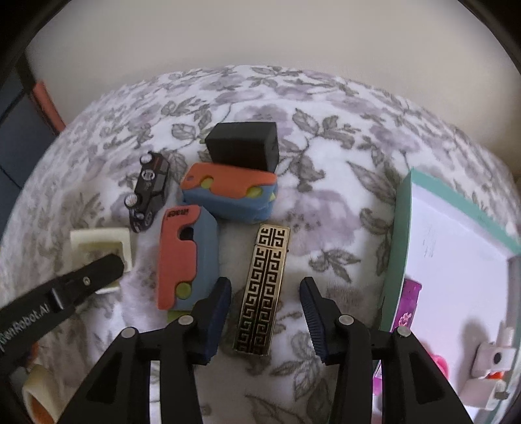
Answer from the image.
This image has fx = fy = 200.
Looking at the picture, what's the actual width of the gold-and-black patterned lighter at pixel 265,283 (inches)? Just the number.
0.8
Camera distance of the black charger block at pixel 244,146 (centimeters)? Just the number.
13.4
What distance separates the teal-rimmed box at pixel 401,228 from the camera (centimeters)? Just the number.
11.6
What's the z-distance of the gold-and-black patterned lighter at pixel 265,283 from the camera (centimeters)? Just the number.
11.8
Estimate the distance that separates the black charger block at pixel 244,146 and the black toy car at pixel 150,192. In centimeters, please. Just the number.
7.9
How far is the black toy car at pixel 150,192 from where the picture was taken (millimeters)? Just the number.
133
